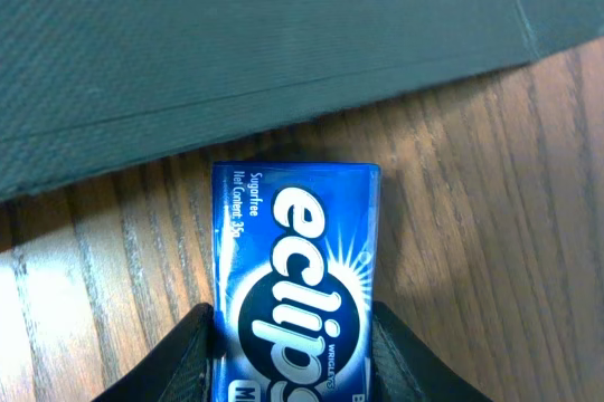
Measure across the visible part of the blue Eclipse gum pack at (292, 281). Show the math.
Physical span ≈ 3.4 cm
Endpoints: (215, 281), (372, 282)
Span in pixels = √((372 − 215)² + (282 − 281)²) = 157 px
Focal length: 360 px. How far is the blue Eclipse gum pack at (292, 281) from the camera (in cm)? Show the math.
Distance from the camera = focal length × physical span ÷ span in pixels = 360 × 3.4 ÷ 157 = 7.8 cm
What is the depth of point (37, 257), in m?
0.096
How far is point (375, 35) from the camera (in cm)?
7.6
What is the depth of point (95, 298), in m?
0.098
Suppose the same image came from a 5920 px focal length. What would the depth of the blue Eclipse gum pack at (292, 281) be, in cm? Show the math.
Distance from the camera = focal length × physical span ÷ span in pixels = 5920 × 3.4 ÷ 157 = 128.2 cm
